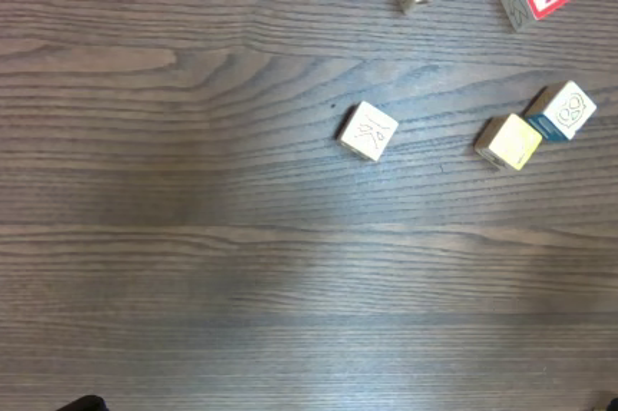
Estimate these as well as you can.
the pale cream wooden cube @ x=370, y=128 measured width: 3.0 cm
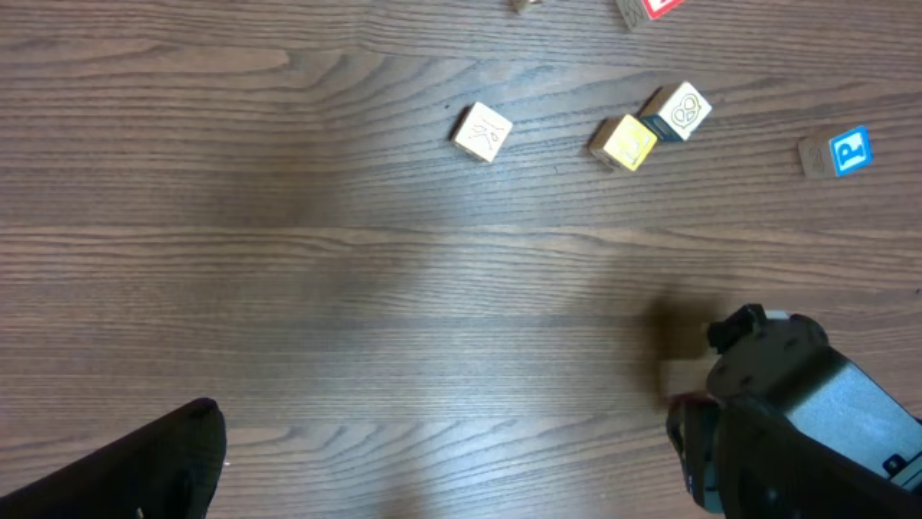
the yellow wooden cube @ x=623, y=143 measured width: 3.7 cm
